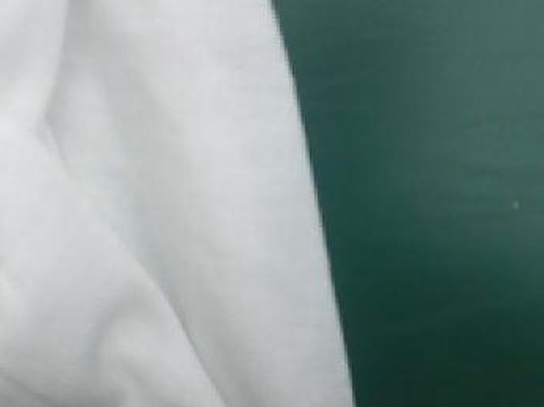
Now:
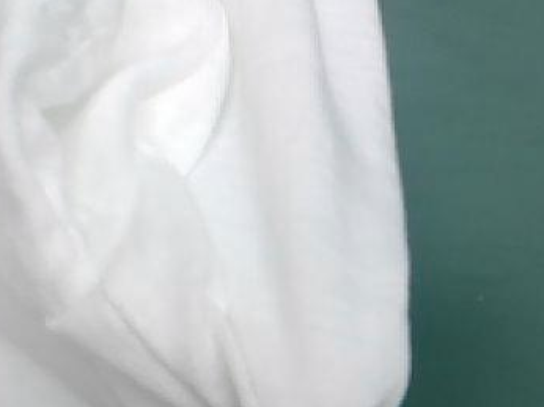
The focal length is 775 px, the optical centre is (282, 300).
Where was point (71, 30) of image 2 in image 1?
out of view
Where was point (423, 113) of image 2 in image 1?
out of view
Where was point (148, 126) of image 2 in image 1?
out of view
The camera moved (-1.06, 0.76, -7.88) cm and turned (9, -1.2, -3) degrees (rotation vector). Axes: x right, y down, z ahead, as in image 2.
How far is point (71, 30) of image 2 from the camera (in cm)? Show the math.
Same point in image 1: out of view, so can't triangulate
Depth ≈ 17.1 cm
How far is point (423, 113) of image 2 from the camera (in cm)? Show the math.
Same point in image 1: out of view, so can't triangulate
Depth ≈ 18.6 cm
